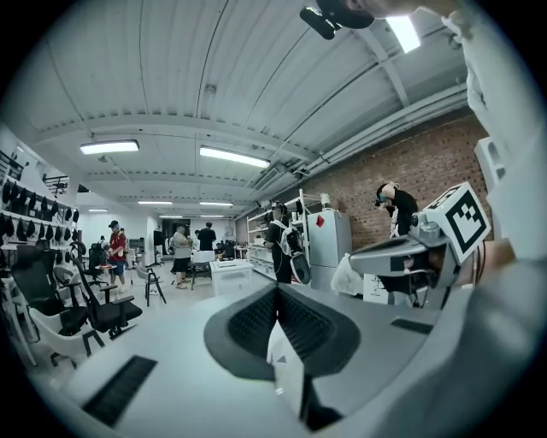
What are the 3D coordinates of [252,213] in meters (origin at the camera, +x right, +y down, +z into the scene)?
(-0.875, -0.274, 5.334)

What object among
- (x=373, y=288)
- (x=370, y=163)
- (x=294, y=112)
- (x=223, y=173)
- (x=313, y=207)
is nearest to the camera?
(x=373, y=288)

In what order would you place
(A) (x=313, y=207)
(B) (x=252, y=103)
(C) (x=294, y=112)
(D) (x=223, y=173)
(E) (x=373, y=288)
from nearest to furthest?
(E) (x=373, y=288), (B) (x=252, y=103), (C) (x=294, y=112), (A) (x=313, y=207), (D) (x=223, y=173)

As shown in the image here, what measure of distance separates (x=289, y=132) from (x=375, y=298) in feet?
9.048

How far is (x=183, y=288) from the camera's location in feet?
8.397

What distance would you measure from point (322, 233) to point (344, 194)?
0.921 meters

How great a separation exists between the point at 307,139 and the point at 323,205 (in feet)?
4.175

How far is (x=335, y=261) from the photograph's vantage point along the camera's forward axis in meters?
1.689

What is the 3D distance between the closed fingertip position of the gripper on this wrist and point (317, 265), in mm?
2099

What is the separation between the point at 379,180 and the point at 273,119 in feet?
6.216

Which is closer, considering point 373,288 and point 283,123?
point 373,288

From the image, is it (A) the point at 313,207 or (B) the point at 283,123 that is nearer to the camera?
(B) the point at 283,123

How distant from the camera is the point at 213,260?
2923 millimetres

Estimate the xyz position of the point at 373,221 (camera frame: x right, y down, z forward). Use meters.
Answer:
(1.570, 0.018, 1.739)

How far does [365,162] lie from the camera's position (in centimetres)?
180.0

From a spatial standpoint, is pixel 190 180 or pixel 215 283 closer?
pixel 215 283

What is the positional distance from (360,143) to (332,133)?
1.831ft

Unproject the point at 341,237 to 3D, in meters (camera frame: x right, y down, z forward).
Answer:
(1.010, 0.259, 1.778)

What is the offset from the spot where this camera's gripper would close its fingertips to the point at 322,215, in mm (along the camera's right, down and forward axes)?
(744, -127, 1788)

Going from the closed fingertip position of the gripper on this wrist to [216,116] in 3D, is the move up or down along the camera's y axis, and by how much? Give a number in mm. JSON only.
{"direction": "up", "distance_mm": 1547}

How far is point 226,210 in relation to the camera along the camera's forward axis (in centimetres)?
547.6

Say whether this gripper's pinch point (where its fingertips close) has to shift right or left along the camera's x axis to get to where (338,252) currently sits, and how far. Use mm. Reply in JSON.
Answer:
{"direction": "right", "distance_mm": 920}

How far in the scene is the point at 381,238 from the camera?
1615 millimetres

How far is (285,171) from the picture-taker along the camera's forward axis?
2832 mm

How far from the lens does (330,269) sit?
69.29 inches

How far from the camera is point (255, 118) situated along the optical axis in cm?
161.9

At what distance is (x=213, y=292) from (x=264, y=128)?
3.405m
